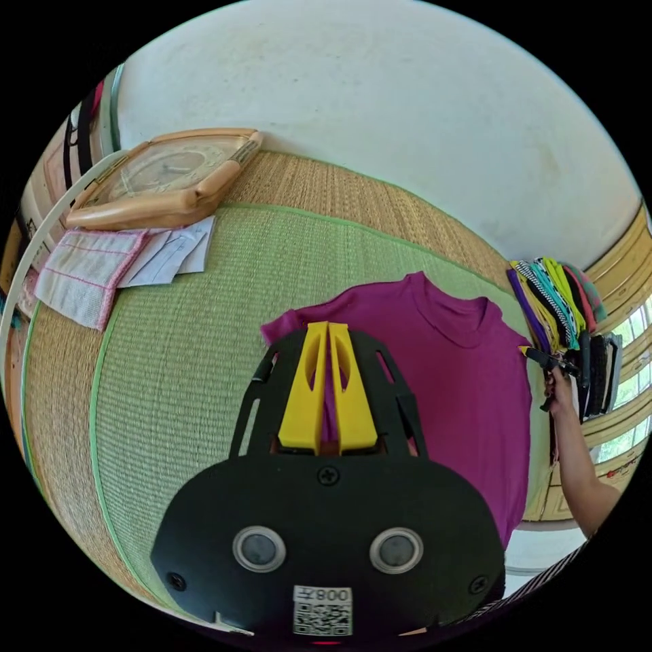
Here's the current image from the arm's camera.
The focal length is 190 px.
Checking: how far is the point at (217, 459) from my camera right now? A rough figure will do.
15 centimetres
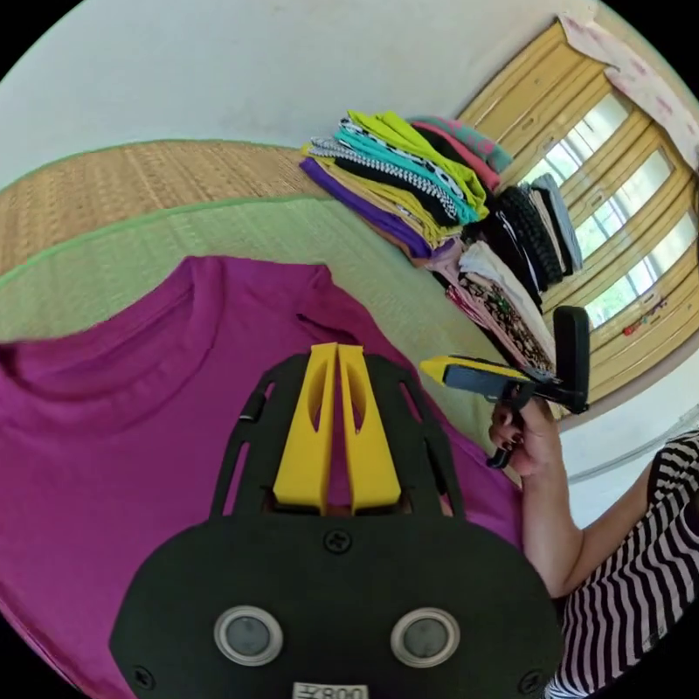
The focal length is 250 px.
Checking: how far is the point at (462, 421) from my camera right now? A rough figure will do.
35 centimetres
